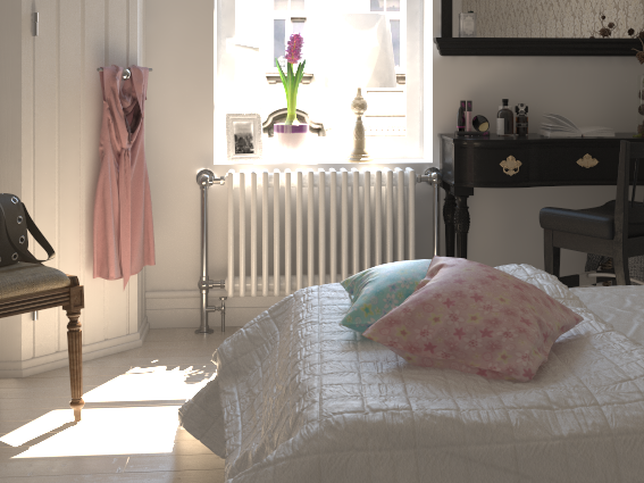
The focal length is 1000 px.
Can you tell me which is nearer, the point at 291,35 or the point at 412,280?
the point at 412,280

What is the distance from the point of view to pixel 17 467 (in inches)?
116

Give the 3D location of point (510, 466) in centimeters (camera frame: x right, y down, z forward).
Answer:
(31, 36, 171)

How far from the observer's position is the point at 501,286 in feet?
6.85

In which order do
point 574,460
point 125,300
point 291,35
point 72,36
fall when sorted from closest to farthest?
1. point 574,460
2. point 72,36
3. point 125,300
4. point 291,35

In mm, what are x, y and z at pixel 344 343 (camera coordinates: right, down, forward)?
(50, 216, 2233)

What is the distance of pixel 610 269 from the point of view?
3.94 meters

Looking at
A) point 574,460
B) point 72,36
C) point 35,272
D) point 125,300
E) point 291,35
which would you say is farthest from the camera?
point 291,35

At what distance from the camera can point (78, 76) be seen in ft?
12.4

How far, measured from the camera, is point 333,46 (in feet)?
14.0

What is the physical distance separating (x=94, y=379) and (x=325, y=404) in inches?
81.6

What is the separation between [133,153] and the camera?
398 cm

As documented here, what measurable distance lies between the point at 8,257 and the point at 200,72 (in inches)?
53.9

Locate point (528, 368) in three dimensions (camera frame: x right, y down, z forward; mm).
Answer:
(388, 235, 1931)

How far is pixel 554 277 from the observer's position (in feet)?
8.85

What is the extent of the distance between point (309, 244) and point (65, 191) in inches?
40.6

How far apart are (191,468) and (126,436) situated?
0.34m

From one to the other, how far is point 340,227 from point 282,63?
2.65ft

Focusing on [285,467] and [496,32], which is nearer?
[285,467]

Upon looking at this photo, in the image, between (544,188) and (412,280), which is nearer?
(412,280)

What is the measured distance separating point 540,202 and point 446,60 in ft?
2.48

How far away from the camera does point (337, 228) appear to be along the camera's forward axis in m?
4.41

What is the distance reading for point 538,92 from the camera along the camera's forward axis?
4.36 metres
